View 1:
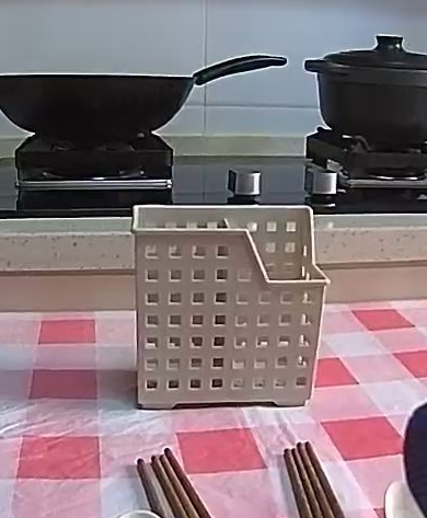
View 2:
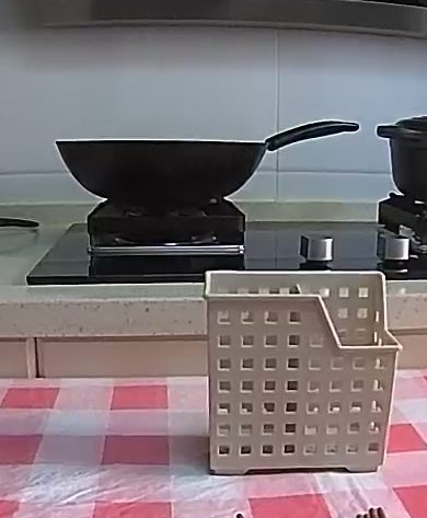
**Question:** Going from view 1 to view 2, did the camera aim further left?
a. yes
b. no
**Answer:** a.

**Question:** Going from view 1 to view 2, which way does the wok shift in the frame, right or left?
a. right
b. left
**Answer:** a.

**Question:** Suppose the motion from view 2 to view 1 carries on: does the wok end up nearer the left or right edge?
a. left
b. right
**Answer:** a.

